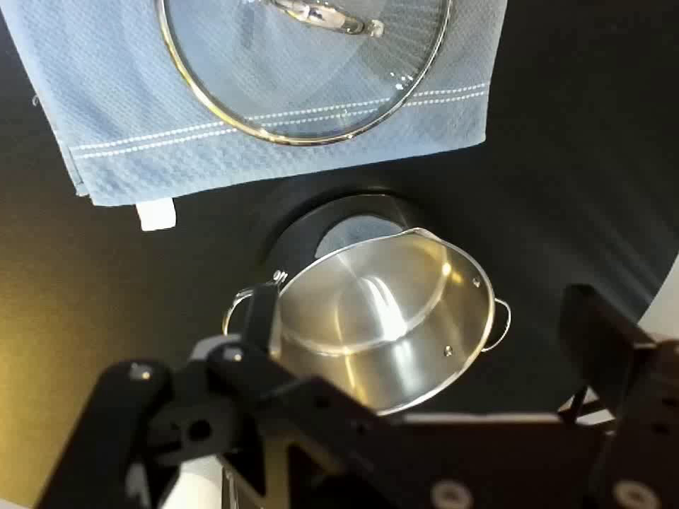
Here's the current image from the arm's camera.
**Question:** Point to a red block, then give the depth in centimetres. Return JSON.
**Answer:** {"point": null, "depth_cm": null}

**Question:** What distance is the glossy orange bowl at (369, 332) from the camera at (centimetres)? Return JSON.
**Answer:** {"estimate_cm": null}

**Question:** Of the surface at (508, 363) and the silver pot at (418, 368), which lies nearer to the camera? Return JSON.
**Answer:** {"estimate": "silver pot at (418, 368)"}

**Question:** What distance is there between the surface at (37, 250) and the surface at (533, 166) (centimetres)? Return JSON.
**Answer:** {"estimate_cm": 54.1}

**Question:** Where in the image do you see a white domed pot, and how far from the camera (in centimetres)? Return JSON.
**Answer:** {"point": null, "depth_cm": null}

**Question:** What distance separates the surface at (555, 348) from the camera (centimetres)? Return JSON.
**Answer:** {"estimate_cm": 79.1}

